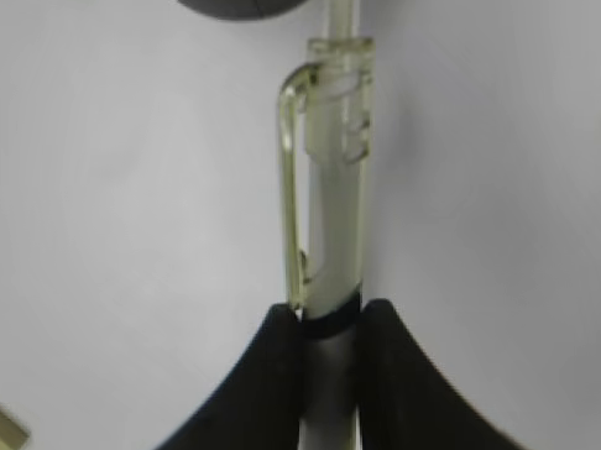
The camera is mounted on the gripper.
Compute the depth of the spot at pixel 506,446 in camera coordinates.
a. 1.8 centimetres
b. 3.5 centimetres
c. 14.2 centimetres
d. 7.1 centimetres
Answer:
d
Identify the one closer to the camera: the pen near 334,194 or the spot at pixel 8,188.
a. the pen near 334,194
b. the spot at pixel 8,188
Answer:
a
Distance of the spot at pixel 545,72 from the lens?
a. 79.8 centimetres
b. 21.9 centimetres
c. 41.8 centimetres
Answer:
b
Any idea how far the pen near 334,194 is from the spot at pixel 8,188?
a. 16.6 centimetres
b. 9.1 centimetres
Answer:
a
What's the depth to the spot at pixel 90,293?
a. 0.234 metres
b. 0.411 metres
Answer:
a
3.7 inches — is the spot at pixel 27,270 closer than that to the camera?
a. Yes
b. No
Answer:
b
